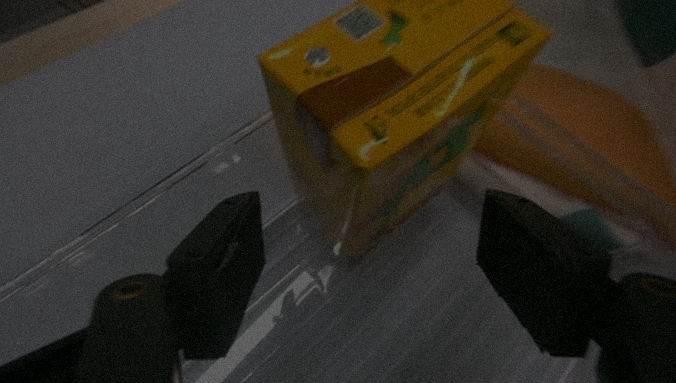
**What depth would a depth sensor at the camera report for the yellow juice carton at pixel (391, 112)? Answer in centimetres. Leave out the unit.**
7.8

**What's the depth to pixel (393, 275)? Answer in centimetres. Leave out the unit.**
17.3

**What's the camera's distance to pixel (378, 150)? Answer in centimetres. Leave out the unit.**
7.4

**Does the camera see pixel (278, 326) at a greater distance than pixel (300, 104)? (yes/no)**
Yes

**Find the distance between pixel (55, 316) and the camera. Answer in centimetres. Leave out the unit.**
16.1

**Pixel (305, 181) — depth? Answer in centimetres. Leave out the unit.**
10.7

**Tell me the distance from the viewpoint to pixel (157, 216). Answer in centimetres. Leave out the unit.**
18.4

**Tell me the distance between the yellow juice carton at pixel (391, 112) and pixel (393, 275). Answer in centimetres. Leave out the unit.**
11.4

